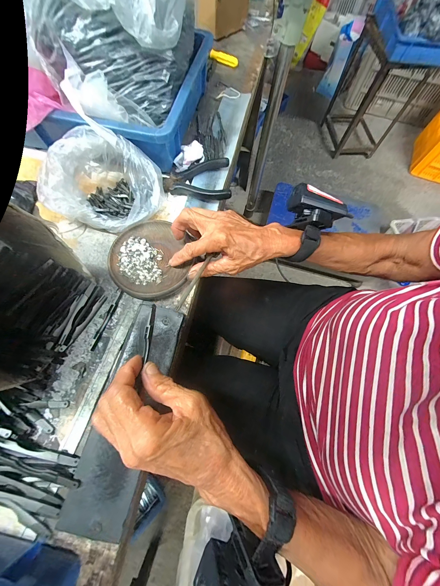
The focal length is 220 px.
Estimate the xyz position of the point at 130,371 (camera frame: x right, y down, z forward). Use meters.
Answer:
(-0.070, 0.061, 0.172)

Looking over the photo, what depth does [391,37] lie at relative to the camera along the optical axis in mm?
802

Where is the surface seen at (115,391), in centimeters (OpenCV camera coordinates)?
(-7.3, 6.9, 15.3)

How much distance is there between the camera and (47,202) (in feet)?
0.908

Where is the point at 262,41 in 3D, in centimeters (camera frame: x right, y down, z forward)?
(9.8, -58.5, 51.2)

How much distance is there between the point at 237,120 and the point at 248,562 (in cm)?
57.5

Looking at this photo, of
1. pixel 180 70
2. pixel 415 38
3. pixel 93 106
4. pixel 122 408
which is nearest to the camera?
pixel 122 408

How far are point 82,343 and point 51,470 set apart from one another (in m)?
0.120

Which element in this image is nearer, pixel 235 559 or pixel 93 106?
pixel 235 559

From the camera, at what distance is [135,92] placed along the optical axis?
1.060 feet

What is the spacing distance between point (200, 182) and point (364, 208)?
1.013 m

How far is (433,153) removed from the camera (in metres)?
1.137

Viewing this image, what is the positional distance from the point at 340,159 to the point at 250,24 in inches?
39.62

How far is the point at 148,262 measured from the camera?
296mm

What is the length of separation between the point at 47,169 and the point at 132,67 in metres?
0.192

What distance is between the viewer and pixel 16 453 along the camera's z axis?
202 mm

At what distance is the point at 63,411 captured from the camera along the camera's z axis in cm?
23.5

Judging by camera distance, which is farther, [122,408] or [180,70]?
[180,70]

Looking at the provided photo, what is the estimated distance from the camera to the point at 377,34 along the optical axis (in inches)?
37.60

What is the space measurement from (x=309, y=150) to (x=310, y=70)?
95.2cm

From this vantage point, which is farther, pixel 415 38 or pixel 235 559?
pixel 415 38

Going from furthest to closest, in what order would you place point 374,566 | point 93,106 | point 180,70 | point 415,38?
point 415,38, point 180,70, point 93,106, point 374,566

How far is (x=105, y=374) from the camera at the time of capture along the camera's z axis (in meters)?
0.250
